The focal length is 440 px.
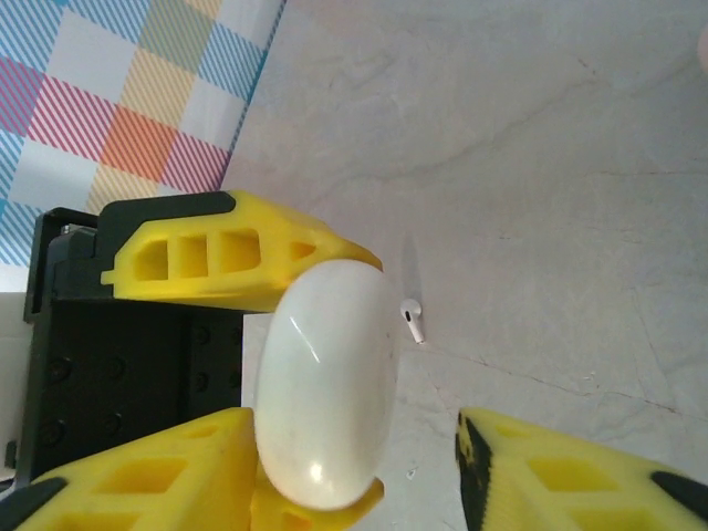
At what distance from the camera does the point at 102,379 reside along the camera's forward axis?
12.2cm

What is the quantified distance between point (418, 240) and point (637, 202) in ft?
0.484

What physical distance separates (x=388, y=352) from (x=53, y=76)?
2.234ft

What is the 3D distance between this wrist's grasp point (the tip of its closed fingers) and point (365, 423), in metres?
0.017

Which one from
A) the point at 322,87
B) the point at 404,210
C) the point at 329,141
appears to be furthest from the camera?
the point at 322,87

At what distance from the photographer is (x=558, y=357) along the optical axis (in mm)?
235

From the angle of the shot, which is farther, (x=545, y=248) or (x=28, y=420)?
(x=545, y=248)

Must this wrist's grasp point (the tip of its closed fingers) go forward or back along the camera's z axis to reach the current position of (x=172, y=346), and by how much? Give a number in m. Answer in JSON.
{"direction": "forward", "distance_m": 0.049}

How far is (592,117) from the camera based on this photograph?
0.825ft

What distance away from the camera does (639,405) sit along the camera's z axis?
202 mm

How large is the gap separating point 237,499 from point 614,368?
7.96 inches

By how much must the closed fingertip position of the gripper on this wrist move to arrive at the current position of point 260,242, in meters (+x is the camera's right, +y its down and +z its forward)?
(-0.022, -0.041, 0.007)

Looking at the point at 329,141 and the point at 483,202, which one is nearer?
the point at 483,202

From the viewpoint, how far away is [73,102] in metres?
0.588

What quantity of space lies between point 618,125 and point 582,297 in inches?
3.85

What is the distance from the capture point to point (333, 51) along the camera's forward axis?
1.655 ft

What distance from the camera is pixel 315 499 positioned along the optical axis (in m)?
0.077

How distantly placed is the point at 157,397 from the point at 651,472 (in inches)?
4.99

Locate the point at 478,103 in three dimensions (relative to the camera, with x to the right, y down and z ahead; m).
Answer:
(0.096, -0.121, 0.320)

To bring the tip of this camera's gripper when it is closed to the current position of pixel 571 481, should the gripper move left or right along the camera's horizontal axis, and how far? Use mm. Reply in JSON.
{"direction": "right", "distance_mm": 35}

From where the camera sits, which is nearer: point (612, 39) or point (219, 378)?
point (219, 378)

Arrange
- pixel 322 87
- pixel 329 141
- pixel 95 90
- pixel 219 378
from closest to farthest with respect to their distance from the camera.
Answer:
1. pixel 219 378
2. pixel 329 141
3. pixel 322 87
4. pixel 95 90

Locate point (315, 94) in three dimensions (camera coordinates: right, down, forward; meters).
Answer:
(-0.039, -0.204, 0.513)

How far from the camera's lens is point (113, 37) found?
23.33 inches

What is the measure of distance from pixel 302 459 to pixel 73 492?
3.4 cm

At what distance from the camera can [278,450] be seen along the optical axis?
2.96 inches

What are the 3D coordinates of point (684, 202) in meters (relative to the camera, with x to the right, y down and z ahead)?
(0.162, -0.031, 0.207)
